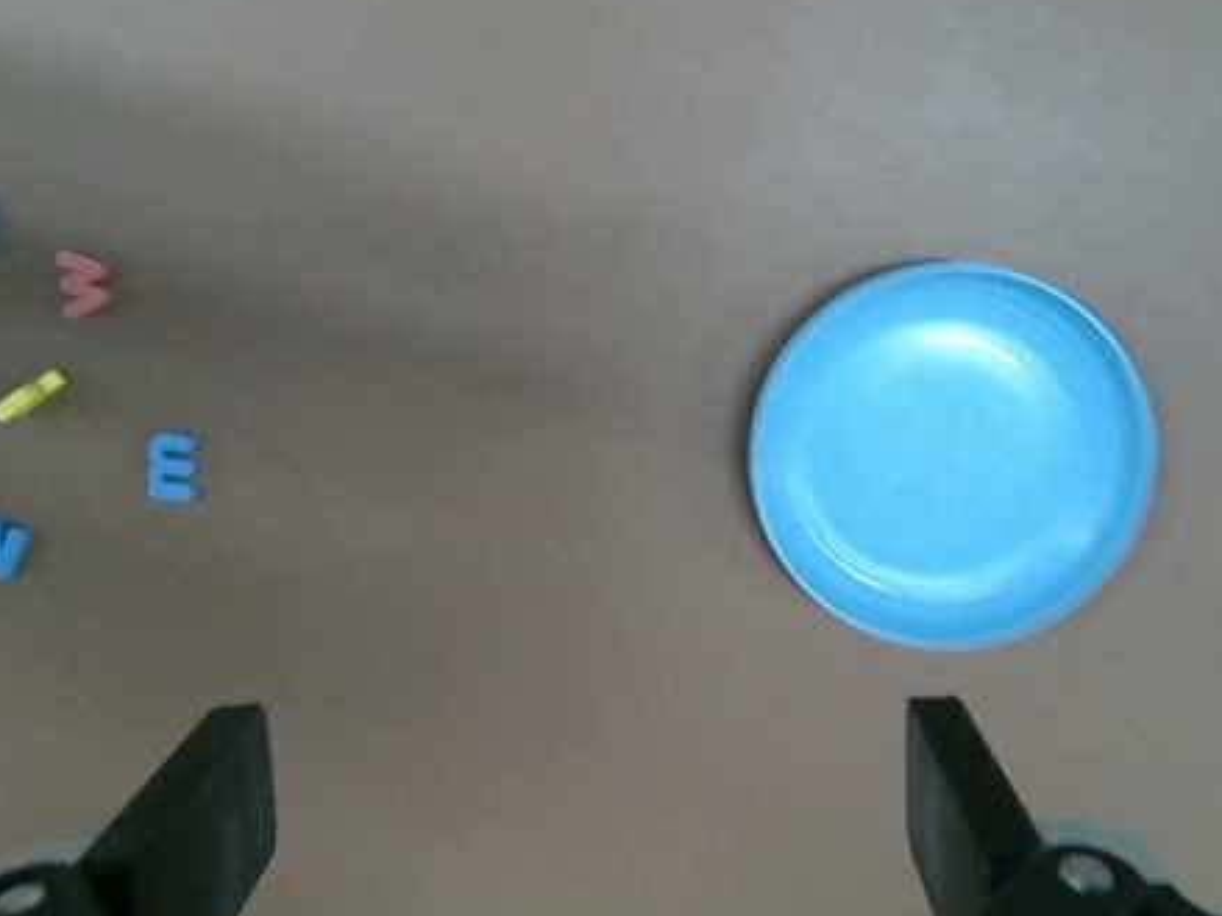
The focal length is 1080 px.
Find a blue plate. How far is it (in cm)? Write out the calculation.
Location: (950, 435)
Opposite edges: (812, 595), (1091, 315)
Apparent size = √((1091 − 812)² + (595 − 315)²) = 395 px
Actual size ≈ 19.7 cm
Distance from the camera = focal length × actual size / apparent size = 1080 × 19.7 / 395 = 53.9 cm
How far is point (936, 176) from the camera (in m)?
0.54
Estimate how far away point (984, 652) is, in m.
0.57
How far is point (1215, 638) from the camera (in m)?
0.56
